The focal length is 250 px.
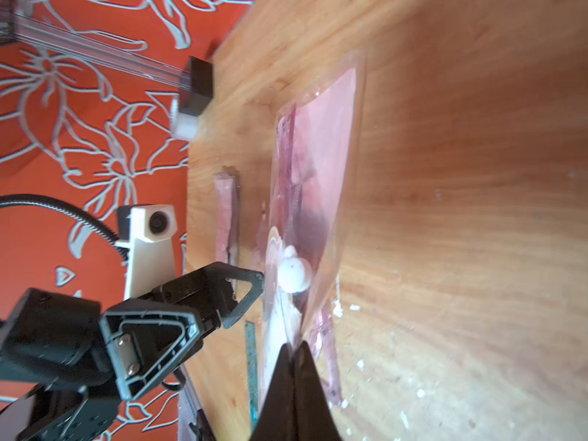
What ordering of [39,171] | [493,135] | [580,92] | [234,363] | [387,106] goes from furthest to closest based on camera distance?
[39,171] → [234,363] → [387,106] → [493,135] → [580,92]

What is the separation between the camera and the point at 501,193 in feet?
0.439

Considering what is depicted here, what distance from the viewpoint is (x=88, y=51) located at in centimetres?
55.6

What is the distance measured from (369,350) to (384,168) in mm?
137

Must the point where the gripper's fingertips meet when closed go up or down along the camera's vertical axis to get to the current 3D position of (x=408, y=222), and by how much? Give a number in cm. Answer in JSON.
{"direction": "up", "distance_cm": 4.8}

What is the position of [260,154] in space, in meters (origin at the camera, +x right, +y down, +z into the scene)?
(-0.049, -0.088, 0.350)

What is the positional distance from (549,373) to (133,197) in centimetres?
76.4

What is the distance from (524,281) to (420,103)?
11.6cm

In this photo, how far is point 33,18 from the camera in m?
0.497

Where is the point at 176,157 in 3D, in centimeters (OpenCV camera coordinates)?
(-33.2, -16.7, 69.7)

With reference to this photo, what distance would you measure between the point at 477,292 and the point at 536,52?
0.120m

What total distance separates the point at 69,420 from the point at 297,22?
0.464 meters

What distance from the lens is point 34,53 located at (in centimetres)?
52.0

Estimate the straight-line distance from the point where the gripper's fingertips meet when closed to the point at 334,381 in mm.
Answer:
169

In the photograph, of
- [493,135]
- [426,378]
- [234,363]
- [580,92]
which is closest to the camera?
[580,92]

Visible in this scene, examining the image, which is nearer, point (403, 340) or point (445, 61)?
point (445, 61)

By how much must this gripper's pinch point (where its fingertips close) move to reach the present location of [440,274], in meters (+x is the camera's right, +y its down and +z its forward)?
(0.093, -0.017, 0.063)

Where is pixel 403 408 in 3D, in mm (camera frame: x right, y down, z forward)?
(79, 125, 179)

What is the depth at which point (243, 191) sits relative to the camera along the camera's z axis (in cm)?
39.5

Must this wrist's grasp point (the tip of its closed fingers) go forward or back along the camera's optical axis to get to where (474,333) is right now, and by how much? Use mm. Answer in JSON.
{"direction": "forward", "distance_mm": 48}

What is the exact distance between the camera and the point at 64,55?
0.548m

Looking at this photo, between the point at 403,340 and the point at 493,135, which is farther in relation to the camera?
the point at 403,340

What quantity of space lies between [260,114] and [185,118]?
323 millimetres

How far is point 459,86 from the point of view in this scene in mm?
149

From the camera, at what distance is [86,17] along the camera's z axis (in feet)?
1.578

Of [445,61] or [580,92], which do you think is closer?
[580,92]

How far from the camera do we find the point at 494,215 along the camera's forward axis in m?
0.136
